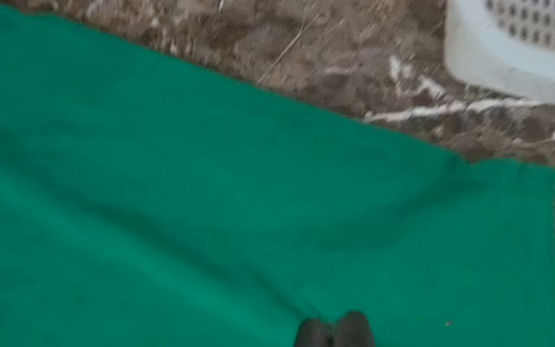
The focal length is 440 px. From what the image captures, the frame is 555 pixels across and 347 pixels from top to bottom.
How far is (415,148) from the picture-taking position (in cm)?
27.9

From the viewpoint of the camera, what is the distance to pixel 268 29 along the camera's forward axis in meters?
0.289

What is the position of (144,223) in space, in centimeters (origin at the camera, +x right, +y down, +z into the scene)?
(-7.1, 2.3, 26.3)

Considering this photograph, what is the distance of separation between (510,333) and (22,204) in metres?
0.283

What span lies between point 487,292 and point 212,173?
17.7 cm

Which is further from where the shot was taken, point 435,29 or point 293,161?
point 435,29

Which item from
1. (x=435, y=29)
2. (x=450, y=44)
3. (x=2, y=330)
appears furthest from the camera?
(x=435, y=29)

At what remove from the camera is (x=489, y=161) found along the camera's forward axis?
281mm

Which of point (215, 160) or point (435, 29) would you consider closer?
point (215, 160)

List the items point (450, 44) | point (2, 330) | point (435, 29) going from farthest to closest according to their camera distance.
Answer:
point (435, 29) → point (450, 44) → point (2, 330)

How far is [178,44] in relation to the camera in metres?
0.284

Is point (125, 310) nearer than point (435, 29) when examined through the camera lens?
Yes

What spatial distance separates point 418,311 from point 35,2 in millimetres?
290

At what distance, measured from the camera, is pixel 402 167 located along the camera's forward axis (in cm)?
27.7

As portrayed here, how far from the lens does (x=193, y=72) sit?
0.912 feet

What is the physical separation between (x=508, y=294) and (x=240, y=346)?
160 millimetres

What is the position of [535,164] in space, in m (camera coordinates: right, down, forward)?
(0.174, -0.006, 0.282)

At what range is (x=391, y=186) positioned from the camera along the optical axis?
0.275 meters

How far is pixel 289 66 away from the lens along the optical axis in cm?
28.6

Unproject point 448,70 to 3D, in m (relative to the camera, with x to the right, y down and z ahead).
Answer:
(0.122, -0.068, 0.294)

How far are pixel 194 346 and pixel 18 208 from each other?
11.6 cm

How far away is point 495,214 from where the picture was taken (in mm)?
276

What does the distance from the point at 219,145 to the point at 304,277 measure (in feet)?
0.283
